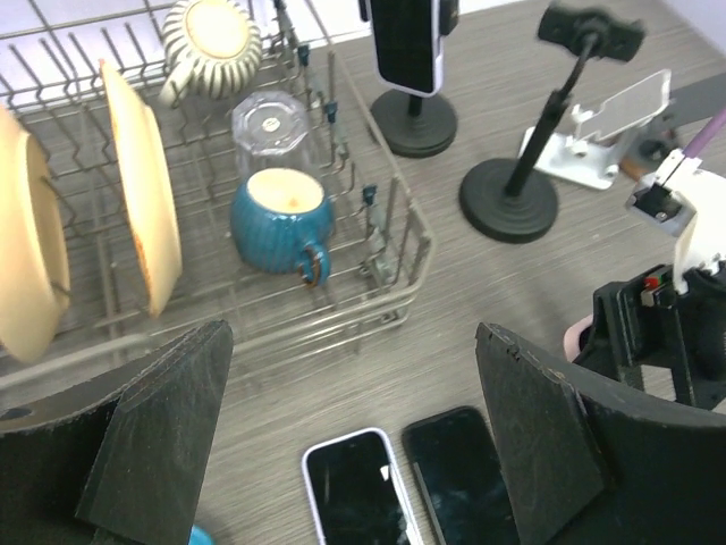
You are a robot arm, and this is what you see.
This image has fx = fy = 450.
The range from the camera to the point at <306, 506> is fourteen inches.
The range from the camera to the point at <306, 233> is fourteen inches.
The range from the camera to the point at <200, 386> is five inches.
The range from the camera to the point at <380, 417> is sixteen inches.
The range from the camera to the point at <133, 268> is eighteen inches.
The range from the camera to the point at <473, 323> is seventeen inches.
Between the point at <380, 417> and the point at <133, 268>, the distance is eleven inches.
